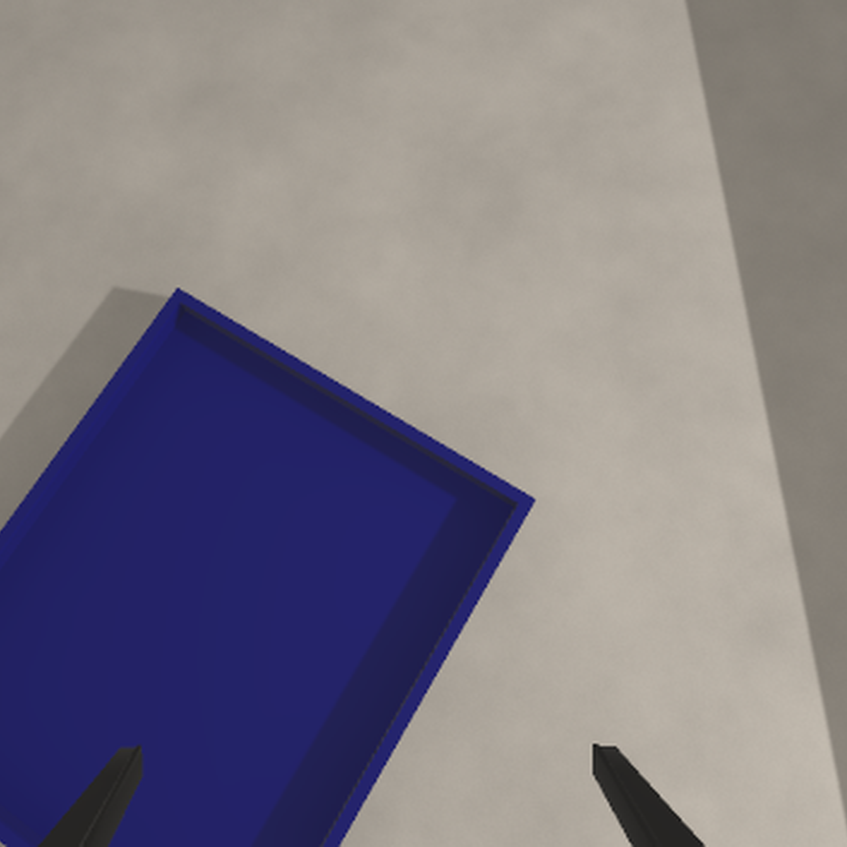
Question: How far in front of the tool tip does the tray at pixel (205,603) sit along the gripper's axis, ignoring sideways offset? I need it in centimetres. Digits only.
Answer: 17.2

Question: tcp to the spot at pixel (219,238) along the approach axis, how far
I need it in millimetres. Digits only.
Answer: 229

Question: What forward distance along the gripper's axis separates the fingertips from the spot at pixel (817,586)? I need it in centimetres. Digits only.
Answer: 17.2

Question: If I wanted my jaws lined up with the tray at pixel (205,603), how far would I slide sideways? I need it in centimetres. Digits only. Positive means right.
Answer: -6.1

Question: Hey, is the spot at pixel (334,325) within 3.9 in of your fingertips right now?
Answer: No

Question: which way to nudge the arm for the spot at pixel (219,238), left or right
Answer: left

